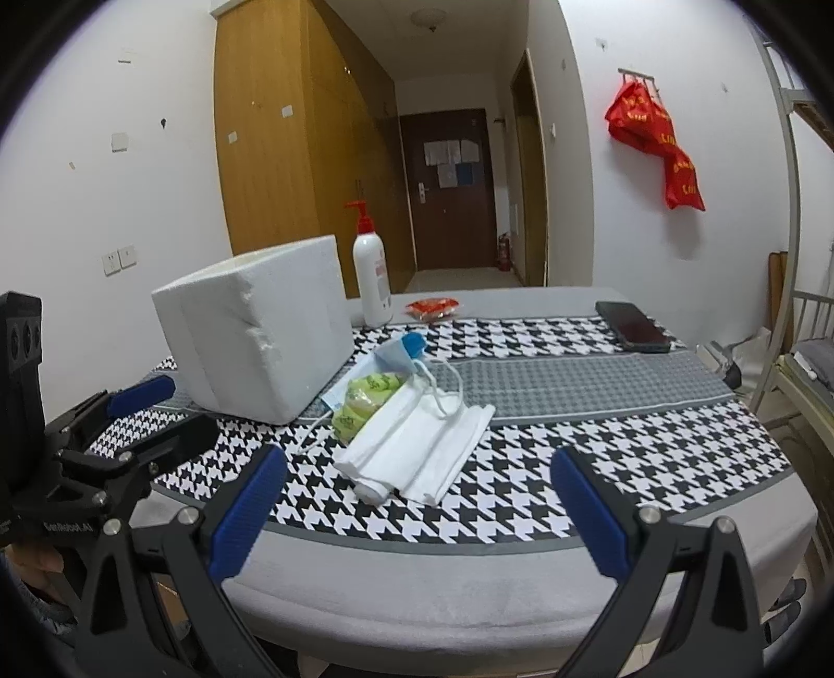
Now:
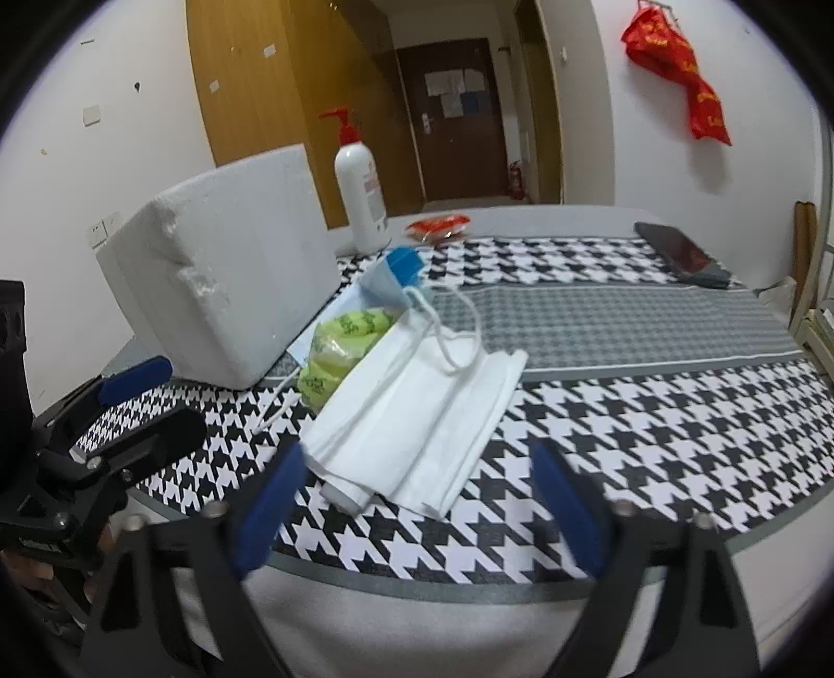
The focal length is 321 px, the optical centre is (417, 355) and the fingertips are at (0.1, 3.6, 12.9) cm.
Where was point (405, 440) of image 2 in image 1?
[412, 457]
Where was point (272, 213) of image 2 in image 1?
[312, 291]
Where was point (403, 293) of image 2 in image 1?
[412, 363]
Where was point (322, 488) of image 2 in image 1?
[355, 489]
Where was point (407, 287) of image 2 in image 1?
[414, 359]
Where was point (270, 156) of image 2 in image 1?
[312, 243]
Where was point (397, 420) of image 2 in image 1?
[407, 445]
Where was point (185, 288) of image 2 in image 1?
[251, 342]
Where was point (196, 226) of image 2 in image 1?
[264, 296]
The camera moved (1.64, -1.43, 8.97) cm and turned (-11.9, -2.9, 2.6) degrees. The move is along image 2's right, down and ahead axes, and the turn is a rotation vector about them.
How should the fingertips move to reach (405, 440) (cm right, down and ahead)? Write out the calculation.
In image 1: (412, 457)
Lens distortion: small
Without the rotation = (412, 457) rotated by (11.9, 2.9, -2.6) degrees = (431, 387)
Shift in y = 387 - 440 = -53 px
Pixels from centre = 387 - 355 = 32 px
Depth = (focal length * move down - pixels from centre * move ahead) / shift = (321 * (-1.43) - 32 * 8.97) / (-53) = (-459.03 - 287.04) / (-53) = -746.07 / (-53) = 14.1 cm
Right of the camera = (x - centre x) * depth / focal length = (405 - 417) * 14.1 / 321 = -0.5 cm
Down from the camera = (y - centre y) * depth / focal length = (440 - 355) * 14.1 / 321 = 3.7 cm
Offset = (right, down, depth) - fingertips = (-0.5, 3.7, 14.1) - (0.1, 3.6, 12.9) = (-0.6, 0.1, 1.2) cm
Would closing now pinch that exact spot? maybe
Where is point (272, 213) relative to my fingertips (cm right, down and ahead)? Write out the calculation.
In image 1: (312, 291)
Lens distortion: too large to triangulate
Estimated depth: about 22.2 cm
Right of the camera: about -11.7 cm
Down from the camera: about -11.5 cm
Offset = (right, down, depth) - fingertips = (-11.7, -11.5, 22.2) - (0.1, 3.6, 12.9) = (-11.8, -15.1, 9.3) cm
Would closing now pinch that exact spot? no
